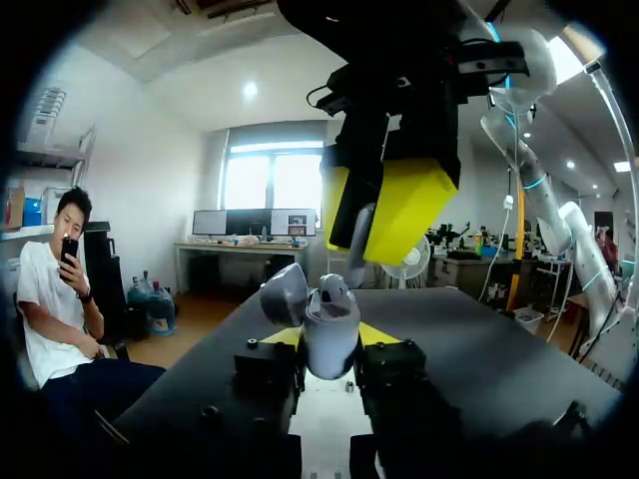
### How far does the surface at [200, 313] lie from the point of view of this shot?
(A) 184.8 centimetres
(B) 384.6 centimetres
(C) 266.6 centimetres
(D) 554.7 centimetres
(A) 184.8 centimetres

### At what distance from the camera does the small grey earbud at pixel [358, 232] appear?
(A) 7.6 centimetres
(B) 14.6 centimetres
(A) 7.6 centimetres

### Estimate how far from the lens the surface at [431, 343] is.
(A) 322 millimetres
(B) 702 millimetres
(A) 322 millimetres

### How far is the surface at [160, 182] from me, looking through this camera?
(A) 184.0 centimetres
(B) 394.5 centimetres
(A) 184.0 centimetres

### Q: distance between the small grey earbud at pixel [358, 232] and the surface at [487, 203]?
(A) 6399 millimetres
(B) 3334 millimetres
(B) 3334 millimetres

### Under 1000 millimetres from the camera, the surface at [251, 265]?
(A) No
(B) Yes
(A) No

